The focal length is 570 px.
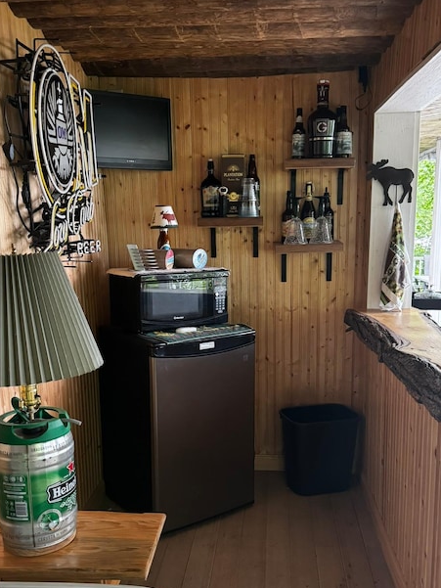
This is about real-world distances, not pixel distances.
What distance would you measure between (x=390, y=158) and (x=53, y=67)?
5.40ft

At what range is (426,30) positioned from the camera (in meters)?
1.98

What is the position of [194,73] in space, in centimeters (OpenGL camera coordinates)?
(-14, 118, -315)

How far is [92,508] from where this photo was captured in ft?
9.46

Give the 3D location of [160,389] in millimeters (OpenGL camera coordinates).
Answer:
(-279, -450, -2633)

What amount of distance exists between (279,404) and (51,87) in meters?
2.11

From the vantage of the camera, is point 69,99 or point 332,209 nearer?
point 69,99

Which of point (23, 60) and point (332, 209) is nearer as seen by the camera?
point (23, 60)

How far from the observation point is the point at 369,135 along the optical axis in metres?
3.08

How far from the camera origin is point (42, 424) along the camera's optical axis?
1.37m

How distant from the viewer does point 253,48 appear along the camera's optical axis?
266cm

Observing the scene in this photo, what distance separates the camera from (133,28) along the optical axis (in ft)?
7.91

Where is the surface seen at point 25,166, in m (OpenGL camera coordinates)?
(-0.72, 0.47, -2.15)

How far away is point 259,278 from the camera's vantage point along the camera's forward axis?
3.32 m

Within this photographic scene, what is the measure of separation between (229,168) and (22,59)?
4.49 ft

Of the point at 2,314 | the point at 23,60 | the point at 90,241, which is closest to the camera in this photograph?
the point at 2,314

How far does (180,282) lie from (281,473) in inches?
55.3

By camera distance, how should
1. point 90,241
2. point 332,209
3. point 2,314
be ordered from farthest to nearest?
point 332,209
point 90,241
point 2,314

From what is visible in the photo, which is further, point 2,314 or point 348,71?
point 348,71

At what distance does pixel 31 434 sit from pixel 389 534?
183cm

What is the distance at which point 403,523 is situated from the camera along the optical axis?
2.25 metres

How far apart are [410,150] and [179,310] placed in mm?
1410

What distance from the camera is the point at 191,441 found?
8.93ft
